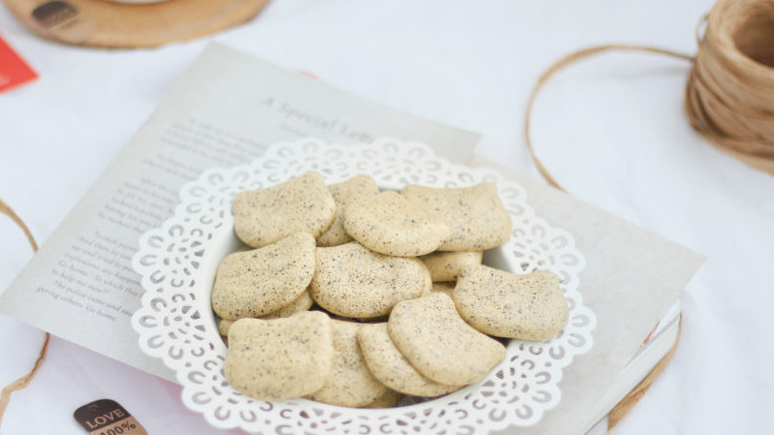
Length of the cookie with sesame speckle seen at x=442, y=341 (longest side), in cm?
That's around 4.7 centimeters.
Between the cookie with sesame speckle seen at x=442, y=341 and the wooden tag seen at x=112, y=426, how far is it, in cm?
That's roughly 16.0 centimeters.
